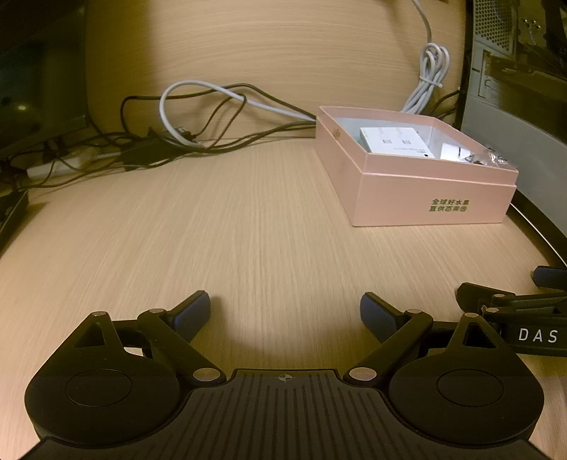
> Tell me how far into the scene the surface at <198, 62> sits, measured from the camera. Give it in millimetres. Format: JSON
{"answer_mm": 337}
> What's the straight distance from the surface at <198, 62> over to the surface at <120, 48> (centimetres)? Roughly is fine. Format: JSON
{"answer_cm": 15}
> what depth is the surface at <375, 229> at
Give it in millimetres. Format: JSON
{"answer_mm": 215}
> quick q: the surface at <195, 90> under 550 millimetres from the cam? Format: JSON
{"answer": true}
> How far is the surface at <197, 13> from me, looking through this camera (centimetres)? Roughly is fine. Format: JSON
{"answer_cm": 29}
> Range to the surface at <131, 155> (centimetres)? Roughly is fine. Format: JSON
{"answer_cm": 33}
